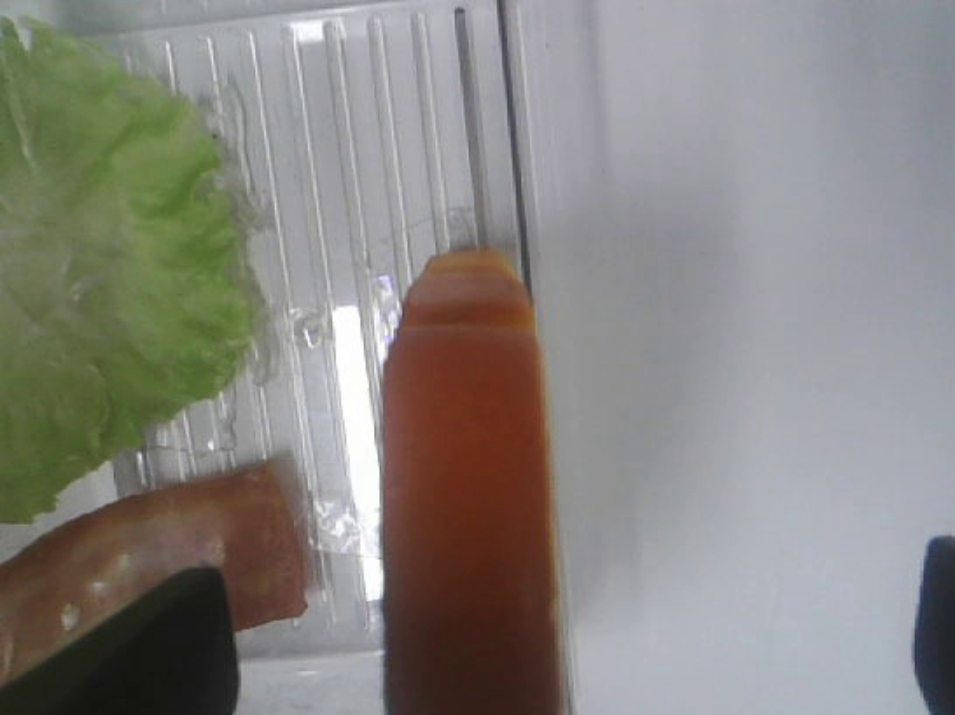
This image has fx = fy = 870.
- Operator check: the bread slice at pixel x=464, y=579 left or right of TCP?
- left
